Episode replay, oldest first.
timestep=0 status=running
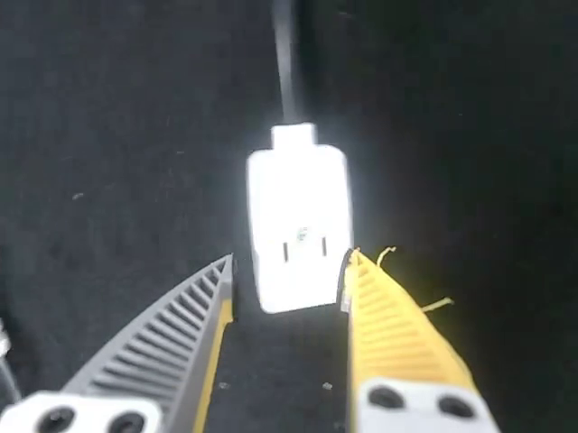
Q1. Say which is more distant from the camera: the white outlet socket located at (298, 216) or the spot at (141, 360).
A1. The white outlet socket located at (298, 216)

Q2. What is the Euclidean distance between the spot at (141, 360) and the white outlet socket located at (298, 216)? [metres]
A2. ~0.057 meters

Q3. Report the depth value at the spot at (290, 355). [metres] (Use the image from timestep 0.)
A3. ~0.154 meters

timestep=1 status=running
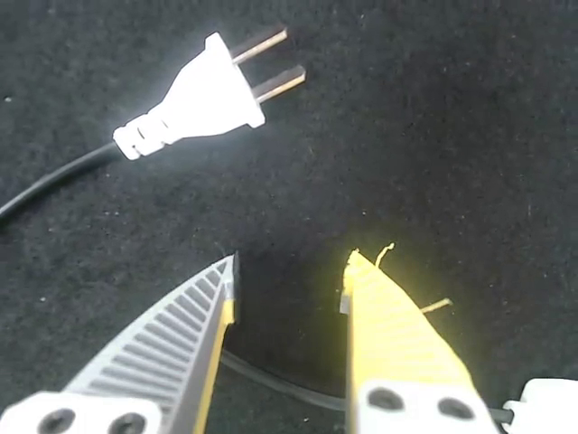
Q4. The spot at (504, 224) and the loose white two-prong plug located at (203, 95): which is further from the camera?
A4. The spot at (504, 224)

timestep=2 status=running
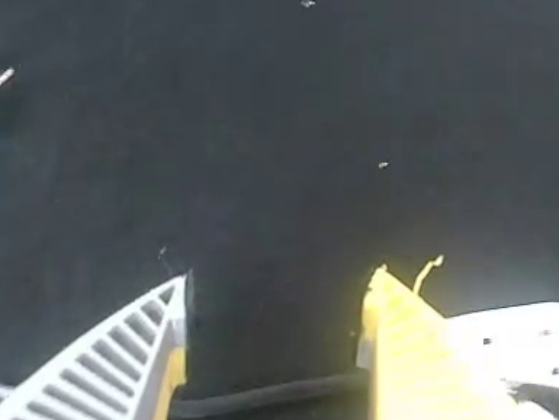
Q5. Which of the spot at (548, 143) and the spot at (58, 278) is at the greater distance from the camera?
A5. The spot at (548, 143)

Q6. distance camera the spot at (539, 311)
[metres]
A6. ~0.217 meters

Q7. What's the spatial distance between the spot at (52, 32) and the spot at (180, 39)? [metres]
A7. ~0.041 meters

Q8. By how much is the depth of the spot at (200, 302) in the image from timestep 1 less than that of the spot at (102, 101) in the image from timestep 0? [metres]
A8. 0.034 meters

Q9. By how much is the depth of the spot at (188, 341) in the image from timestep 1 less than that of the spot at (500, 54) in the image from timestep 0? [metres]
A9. 0.043 meters

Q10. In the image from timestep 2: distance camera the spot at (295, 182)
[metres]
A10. ~0.219 meters

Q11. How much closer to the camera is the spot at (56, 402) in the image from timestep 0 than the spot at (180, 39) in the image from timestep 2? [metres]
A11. 0.152 meters

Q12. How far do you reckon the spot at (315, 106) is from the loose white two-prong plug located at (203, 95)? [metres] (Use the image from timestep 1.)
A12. ~0.037 meters

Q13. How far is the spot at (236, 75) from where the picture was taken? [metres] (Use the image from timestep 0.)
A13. ~0.136 meters

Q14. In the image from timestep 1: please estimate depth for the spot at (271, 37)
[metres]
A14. ~0.119 meters

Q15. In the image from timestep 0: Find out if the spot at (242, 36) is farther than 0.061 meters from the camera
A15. Yes

